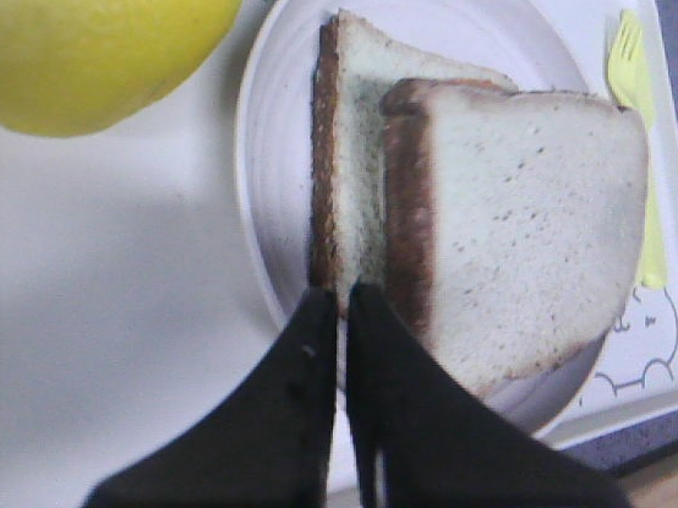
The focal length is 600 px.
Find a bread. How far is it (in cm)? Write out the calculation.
Position in the image: (518, 189)
Edges: (515, 92), (515, 377)
Size in pixels = 377 - 92 = 285 px
Actual size ≈ 9.9 cm
Distance = focal length × actual size / size in pixels = 600 × 9.9 / 285 = 20.8 cm
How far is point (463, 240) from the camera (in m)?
0.187
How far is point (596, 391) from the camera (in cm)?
29.5
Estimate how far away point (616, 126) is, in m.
0.239
